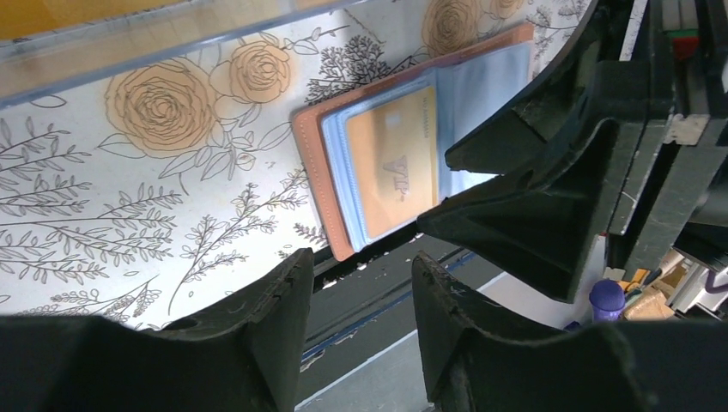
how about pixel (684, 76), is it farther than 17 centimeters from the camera No
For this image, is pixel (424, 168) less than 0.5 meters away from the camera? Yes
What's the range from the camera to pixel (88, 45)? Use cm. 12.4
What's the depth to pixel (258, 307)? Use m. 0.085
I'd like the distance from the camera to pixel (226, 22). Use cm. 14.2
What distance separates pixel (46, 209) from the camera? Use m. 0.144
